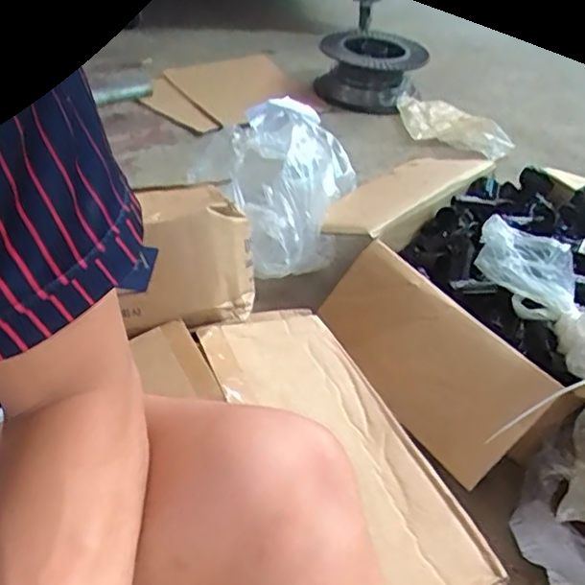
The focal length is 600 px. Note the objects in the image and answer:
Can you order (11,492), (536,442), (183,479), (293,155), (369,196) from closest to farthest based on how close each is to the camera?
(11,492) < (183,479) < (536,442) < (293,155) < (369,196)

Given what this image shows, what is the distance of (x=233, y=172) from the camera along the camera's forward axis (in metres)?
0.914

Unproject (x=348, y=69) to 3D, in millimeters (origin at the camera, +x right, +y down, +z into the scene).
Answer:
(139, -552, 1497)

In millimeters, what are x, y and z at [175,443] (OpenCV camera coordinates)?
(-68, 87, 350)

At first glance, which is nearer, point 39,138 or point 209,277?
point 39,138

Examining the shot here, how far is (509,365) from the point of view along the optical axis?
1.935ft

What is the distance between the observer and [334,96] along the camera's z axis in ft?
4.828

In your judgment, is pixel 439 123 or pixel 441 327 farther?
pixel 439 123

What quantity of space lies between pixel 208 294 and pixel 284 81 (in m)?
1.161

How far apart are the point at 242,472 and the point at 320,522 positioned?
5.0 centimetres

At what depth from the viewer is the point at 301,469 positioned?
339mm

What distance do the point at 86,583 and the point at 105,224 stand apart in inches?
6.59

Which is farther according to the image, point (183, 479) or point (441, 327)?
point (441, 327)

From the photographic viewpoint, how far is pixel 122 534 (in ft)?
1.001

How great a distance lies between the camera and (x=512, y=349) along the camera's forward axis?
59.9 cm

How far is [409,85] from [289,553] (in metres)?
1.397

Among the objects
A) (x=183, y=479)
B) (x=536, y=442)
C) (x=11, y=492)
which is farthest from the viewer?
(x=536, y=442)

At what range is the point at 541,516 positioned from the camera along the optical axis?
1.913 feet

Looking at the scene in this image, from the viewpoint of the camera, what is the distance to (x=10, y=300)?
0.265m

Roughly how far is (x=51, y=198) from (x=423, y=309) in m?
0.467

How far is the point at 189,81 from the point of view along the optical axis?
1748 millimetres

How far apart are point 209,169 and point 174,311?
1.361 feet

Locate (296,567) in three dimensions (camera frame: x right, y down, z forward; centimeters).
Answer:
(0.2, 14.4, 31.7)
